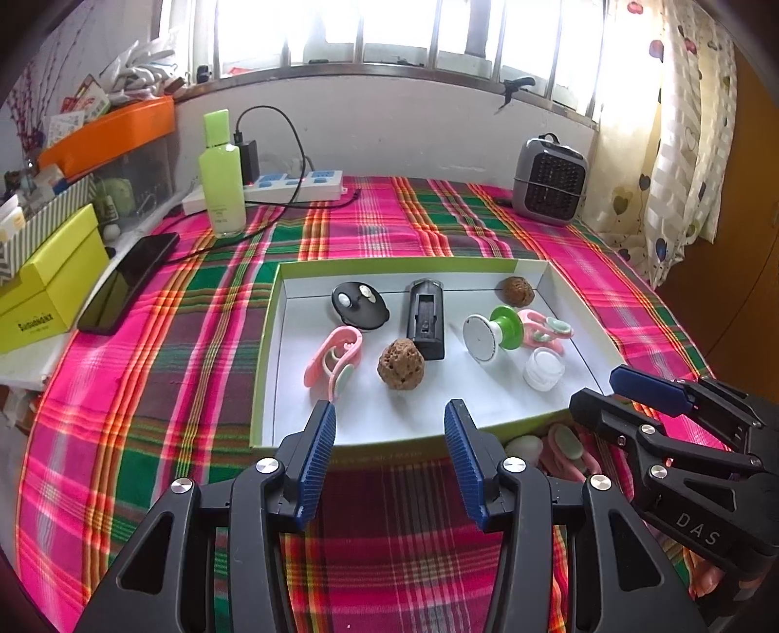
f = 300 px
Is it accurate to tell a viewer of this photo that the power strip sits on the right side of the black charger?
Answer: no
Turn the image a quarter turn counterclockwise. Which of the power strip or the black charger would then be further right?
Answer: the black charger
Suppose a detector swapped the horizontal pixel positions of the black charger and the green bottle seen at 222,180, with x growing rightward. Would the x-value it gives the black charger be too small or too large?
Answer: too small
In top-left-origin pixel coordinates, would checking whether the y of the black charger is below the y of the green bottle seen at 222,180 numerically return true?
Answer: no
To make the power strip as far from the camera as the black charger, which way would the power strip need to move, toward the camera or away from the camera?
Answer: toward the camera
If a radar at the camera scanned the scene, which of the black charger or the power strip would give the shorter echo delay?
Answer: the black charger
